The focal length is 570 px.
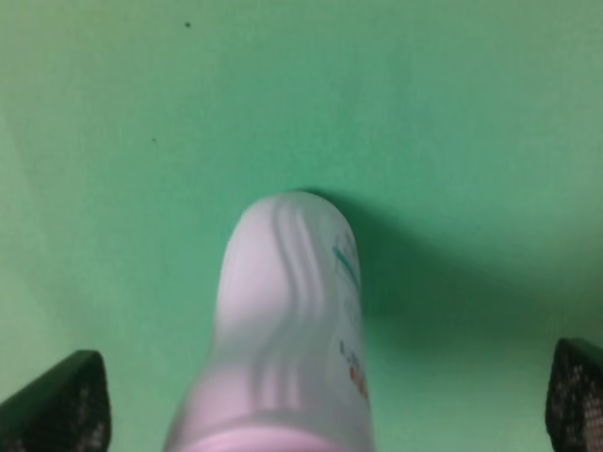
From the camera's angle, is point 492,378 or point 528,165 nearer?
point 528,165

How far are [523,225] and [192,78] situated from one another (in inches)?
4.51

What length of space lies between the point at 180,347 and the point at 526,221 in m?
0.128

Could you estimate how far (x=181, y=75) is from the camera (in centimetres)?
17.7

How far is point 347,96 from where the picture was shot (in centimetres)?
17.5

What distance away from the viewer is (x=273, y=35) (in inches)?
6.72

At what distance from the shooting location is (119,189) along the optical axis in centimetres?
19.1

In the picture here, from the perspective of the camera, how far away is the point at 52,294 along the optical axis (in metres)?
0.207

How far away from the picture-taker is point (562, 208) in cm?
18.1

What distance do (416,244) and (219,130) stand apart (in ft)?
0.245

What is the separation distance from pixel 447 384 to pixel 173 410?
0.103 m

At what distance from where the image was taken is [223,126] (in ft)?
0.594

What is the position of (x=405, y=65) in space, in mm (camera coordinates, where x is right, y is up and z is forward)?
(32, 49, 170)

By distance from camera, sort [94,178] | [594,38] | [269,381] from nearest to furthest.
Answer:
[269,381] → [594,38] → [94,178]

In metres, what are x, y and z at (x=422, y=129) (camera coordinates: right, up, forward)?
(0.038, 0.031, 0.176)

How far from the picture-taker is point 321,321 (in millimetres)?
122

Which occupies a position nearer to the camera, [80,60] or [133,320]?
[80,60]

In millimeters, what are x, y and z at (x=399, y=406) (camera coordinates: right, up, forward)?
(37, -65, 210)

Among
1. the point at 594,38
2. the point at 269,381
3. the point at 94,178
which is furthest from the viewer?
the point at 94,178

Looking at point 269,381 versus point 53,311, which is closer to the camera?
point 269,381

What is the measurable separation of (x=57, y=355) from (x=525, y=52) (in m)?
0.191

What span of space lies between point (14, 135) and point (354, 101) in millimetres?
111

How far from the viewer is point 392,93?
0.173m
